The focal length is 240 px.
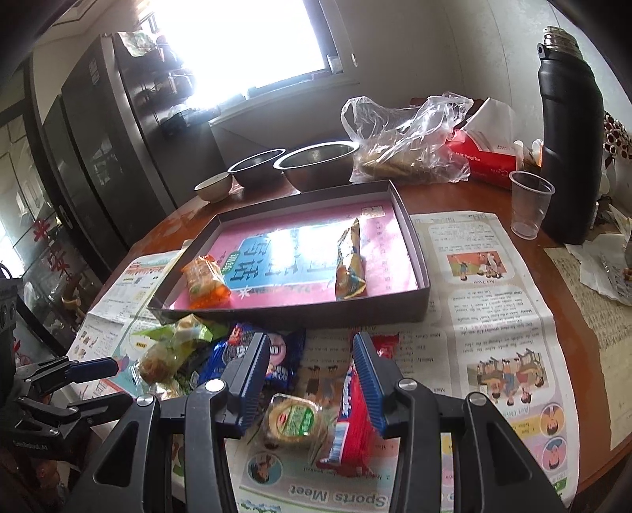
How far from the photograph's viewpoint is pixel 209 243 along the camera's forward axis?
367 mm

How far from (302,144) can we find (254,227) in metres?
1.11

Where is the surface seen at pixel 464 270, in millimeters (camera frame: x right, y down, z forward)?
(156, -6, 215)

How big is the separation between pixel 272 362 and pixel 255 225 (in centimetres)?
26.6

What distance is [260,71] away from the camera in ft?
3.39

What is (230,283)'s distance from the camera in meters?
0.28

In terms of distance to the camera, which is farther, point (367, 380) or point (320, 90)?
point (320, 90)

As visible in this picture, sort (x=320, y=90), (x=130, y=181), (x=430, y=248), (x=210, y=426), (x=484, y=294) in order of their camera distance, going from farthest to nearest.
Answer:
(x=320, y=90), (x=130, y=181), (x=430, y=248), (x=484, y=294), (x=210, y=426)

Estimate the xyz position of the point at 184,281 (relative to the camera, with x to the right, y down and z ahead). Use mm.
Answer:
(-180, 8, 304)

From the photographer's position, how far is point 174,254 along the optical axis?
422 millimetres

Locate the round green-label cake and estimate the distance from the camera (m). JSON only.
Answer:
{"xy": [294, 420], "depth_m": 0.134}

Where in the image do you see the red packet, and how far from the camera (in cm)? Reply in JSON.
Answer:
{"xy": [350, 414], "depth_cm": 13.0}

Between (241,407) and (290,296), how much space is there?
0.559 feet

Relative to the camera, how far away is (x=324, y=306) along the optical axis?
0.603 feet

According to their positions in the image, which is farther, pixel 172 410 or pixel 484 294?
pixel 484 294

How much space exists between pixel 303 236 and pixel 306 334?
0.15m

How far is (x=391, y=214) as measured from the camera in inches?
12.15

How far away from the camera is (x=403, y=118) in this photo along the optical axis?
353 millimetres

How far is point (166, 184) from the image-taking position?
2.938 ft
